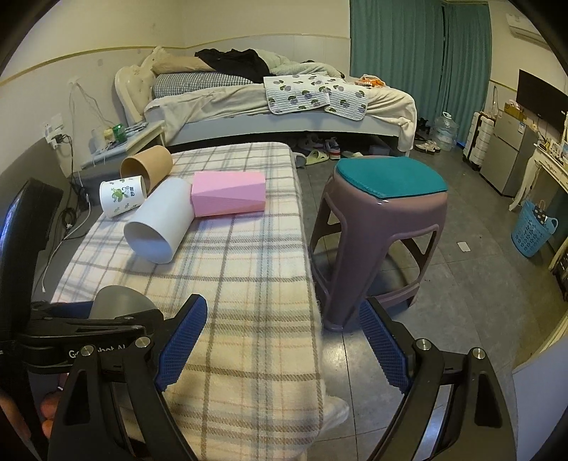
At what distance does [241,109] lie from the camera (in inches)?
48.26

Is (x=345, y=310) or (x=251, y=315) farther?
(x=345, y=310)

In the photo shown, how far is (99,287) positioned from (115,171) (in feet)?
2.359

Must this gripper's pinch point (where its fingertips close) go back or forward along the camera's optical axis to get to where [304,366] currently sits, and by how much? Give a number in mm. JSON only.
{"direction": "forward", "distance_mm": 30}

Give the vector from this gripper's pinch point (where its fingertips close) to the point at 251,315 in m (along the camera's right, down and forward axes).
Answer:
(-0.031, 0.036, 0.067)

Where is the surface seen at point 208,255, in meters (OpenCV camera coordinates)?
(-0.090, 0.020, 0.252)

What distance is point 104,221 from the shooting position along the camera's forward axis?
31.5 cm

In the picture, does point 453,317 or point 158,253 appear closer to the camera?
point 158,253

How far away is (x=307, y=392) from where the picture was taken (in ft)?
0.466

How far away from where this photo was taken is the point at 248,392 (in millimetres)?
143

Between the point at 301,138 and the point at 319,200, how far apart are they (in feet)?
2.296

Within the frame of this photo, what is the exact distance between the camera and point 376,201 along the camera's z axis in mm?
412

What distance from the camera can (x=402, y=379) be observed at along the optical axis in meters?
0.060

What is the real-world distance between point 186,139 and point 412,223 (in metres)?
1.461

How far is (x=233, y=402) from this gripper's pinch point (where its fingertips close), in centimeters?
10.4

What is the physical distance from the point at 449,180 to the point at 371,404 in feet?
5.864

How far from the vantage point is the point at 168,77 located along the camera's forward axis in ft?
3.908

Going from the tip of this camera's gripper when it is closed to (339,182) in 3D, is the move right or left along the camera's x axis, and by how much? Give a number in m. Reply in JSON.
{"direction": "right", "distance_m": 0.125}

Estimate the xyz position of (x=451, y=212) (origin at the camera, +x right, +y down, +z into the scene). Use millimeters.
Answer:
(1095, -164, 1110)

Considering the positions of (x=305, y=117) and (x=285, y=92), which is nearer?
(x=285, y=92)

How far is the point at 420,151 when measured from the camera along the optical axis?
185.1 centimetres

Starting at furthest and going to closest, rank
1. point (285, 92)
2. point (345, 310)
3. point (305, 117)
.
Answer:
1. point (305, 117)
2. point (285, 92)
3. point (345, 310)

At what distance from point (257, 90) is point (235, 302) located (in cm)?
140.0

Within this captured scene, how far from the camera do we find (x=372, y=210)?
16.56 inches

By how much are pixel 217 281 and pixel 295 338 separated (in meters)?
0.103

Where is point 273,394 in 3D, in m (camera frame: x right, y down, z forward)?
(-0.008, 0.125, 0.142)

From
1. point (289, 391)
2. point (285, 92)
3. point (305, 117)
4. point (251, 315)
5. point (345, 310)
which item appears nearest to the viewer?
point (289, 391)
